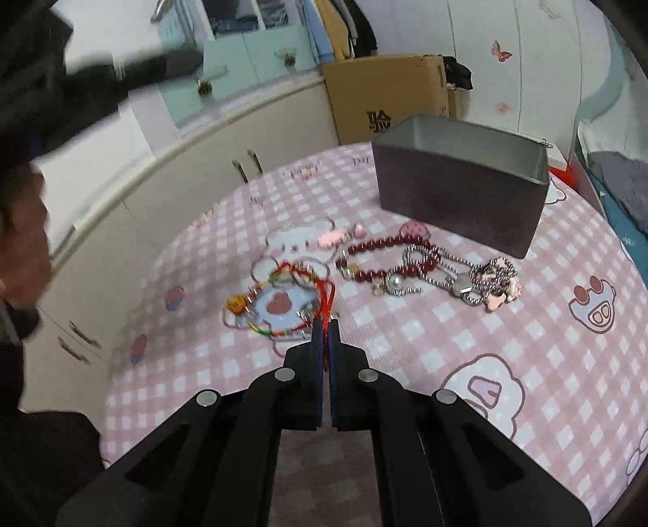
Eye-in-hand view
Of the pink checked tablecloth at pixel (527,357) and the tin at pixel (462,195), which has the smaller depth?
the pink checked tablecloth
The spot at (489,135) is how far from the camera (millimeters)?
around 174 millimeters
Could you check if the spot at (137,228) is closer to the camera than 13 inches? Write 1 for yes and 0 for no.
0
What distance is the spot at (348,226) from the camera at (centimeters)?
around 22.2 centimeters
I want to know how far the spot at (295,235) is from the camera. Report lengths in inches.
around 9.1 inches
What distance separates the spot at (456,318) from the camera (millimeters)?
around 138 millimeters
